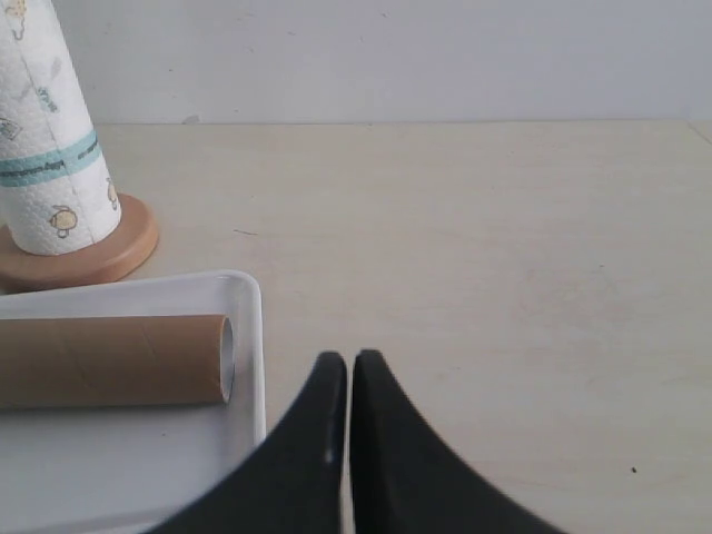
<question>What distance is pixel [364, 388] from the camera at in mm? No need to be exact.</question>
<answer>98</answer>
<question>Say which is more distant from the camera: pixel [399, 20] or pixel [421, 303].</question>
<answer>pixel [399, 20]</answer>
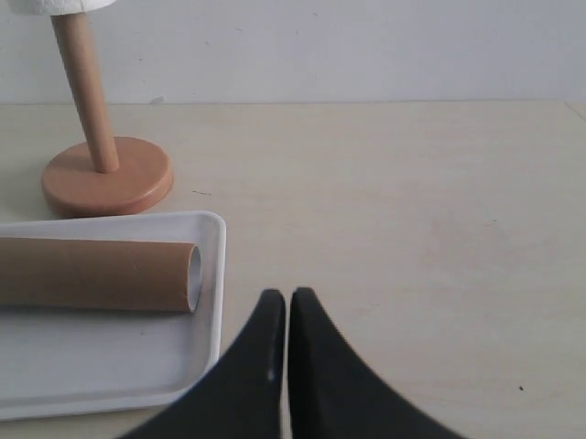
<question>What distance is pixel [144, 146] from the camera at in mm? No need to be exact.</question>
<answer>500</answer>
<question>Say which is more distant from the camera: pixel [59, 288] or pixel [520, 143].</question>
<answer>pixel [520, 143]</answer>
